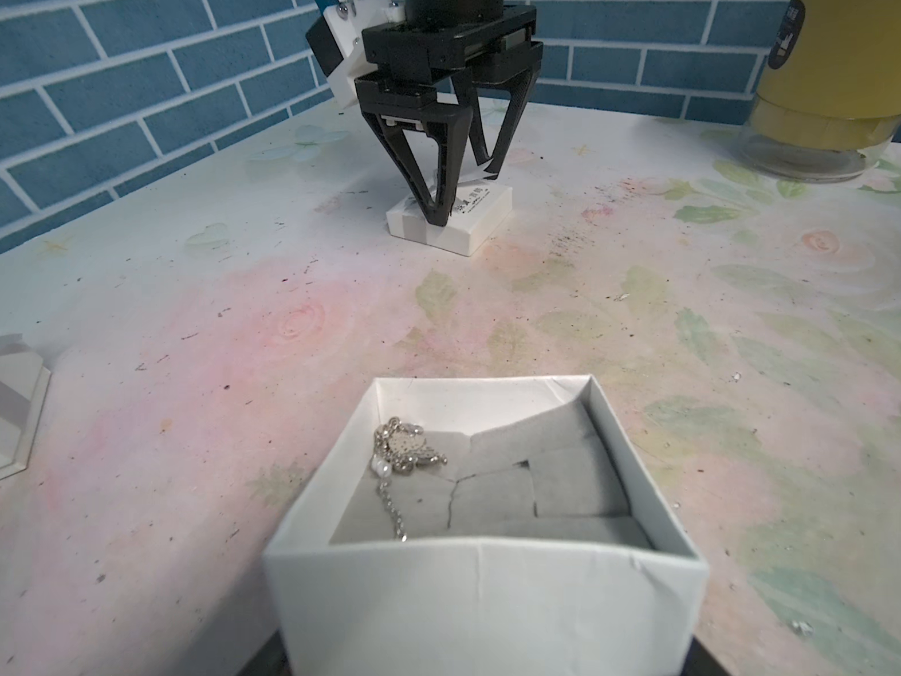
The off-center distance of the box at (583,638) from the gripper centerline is 0.016 metres right.
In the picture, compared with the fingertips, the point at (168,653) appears lower.
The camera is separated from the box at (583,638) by 0.059 metres.
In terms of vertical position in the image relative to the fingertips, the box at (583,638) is further down.
